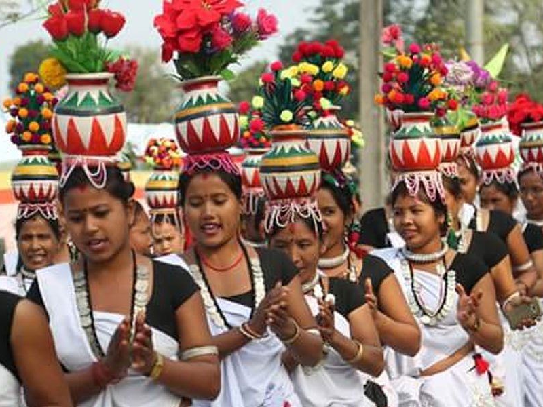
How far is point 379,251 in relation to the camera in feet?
29.4

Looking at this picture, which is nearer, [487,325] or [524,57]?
[487,325]

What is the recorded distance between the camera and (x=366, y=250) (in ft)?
31.1

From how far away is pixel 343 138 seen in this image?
854 cm

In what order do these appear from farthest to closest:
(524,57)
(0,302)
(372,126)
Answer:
(524,57), (372,126), (0,302)

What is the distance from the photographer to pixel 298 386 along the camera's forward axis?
294 inches

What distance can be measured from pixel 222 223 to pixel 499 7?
33212mm

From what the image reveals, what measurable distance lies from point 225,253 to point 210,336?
38.2 inches

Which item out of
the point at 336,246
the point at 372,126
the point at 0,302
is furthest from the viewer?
the point at 372,126

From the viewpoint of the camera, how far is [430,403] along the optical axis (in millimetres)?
8559

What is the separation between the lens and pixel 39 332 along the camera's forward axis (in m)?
4.96

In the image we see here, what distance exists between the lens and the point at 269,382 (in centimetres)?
697

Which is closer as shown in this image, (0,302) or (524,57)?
(0,302)

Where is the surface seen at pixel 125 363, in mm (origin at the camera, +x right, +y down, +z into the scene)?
(-475, 522, 5465)

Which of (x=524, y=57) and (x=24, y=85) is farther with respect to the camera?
(x=524, y=57)

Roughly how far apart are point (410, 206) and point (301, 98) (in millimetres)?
854

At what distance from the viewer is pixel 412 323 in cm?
787

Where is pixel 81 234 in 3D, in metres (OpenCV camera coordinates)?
(-0.65, 0.11, 5.77)

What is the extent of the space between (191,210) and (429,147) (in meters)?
2.30

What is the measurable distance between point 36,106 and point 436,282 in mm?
2289

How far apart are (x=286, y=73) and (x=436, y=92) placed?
105 centimetres

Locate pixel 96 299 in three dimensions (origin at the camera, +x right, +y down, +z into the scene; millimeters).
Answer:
(-604, 332, 5814)

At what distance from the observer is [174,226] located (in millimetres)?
11714
